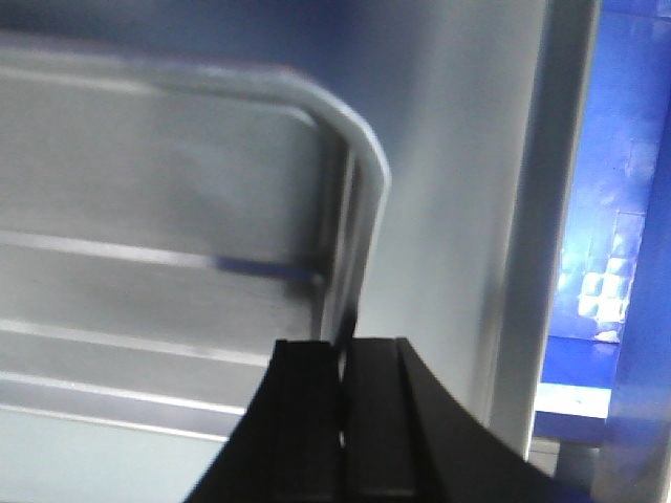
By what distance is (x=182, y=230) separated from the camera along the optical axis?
0.140m

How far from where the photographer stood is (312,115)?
0.406 feet

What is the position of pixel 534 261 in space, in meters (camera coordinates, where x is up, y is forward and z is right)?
(-0.008, 0.153, 0.059)

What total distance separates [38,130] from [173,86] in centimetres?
3.6

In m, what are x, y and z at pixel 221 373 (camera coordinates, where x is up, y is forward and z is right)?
(-0.046, 0.170, -0.037)

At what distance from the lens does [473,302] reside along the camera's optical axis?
162mm

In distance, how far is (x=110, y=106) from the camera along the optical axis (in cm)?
12.0

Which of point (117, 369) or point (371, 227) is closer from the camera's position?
point (371, 227)

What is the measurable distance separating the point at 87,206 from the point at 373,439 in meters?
0.100

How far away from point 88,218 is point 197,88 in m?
0.049

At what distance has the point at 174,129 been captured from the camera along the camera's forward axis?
0.402 feet

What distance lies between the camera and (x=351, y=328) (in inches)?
4.48

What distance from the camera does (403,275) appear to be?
160mm

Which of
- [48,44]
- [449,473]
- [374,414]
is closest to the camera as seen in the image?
[449,473]

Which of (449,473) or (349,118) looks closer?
(449,473)

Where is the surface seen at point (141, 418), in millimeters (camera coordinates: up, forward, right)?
(-68, 192, -71)

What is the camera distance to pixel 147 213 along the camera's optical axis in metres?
0.137

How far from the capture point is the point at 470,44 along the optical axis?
13.9cm

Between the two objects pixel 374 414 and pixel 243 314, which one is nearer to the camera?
pixel 374 414

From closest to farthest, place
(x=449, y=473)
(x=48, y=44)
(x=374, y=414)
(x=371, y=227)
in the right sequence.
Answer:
(x=449, y=473), (x=374, y=414), (x=371, y=227), (x=48, y=44)

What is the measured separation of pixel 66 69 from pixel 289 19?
0.056 metres

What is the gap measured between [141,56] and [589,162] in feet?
0.427
